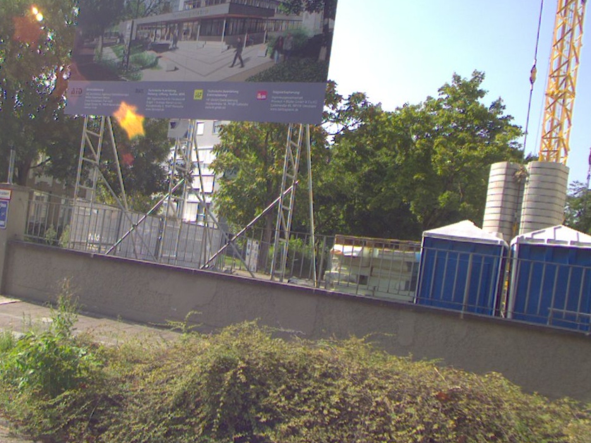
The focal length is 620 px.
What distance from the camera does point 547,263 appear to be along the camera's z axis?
923 cm

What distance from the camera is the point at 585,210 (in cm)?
7847

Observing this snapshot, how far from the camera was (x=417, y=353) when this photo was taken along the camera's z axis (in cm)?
848

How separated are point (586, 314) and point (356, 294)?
8.91 feet

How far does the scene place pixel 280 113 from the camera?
9.99m

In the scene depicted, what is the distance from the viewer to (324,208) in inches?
1710

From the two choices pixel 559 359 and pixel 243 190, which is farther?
pixel 243 190

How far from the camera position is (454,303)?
31.3 feet

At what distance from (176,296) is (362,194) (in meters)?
32.5

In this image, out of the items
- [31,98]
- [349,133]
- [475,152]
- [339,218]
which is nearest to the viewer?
[31,98]

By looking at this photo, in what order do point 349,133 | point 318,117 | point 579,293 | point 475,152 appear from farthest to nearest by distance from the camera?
point 349,133 > point 475,152 > point 318,117 > point 579,293

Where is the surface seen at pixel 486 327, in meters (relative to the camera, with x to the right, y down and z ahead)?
(2.34, 1.29, 8.29)

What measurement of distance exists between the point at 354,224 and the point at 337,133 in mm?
8544

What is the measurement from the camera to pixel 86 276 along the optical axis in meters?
10.2

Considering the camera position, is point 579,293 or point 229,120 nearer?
point 579,293

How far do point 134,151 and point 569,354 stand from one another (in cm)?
2304

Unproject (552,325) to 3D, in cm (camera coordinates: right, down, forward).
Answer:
(309, 124, 826)

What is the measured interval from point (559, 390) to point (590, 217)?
76.7 metres

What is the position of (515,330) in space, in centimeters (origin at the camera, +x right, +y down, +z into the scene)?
(264, 130, 818)

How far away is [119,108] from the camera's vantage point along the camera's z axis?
430 inches

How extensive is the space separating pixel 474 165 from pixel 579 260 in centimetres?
2337

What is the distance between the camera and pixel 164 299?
974 cm

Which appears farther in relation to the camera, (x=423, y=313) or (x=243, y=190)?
(x=243, y=190)
